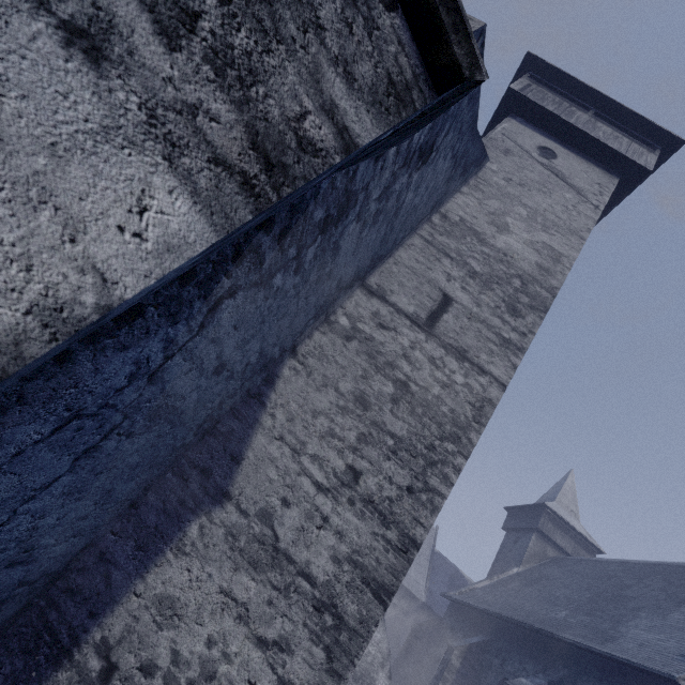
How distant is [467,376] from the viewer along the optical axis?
470cm

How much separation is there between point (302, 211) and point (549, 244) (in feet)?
19.1

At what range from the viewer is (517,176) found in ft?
24.1

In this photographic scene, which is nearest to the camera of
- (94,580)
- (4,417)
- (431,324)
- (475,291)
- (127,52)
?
(127,52)

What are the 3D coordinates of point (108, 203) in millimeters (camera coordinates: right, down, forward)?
(-453, -269, 664)

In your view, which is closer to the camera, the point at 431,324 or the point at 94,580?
the point at 94,580

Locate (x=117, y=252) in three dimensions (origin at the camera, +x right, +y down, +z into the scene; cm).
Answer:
(-44, -18, 67)

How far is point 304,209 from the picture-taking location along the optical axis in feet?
8.04

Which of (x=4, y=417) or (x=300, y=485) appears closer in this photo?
(x=4, y=417)

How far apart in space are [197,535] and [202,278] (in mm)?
2642

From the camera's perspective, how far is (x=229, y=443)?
3750 mm

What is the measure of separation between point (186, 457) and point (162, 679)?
1746mm

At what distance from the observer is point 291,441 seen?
3877 millimetres

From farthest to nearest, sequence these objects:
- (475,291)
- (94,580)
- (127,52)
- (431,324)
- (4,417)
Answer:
(475,291) > (431,324) > (94,580) > (4,417) > (127,52)

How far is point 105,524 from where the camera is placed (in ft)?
9.99

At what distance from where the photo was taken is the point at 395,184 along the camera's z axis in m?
3.64

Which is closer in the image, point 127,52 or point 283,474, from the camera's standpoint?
point 127,52

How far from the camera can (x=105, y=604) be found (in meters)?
2.95

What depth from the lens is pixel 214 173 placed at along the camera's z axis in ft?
2.58

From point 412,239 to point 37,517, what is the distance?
5600 millimetres

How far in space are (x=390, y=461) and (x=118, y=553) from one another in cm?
278

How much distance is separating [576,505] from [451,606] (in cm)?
1181

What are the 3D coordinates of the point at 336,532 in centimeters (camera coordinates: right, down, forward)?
(-6, 195, 352)
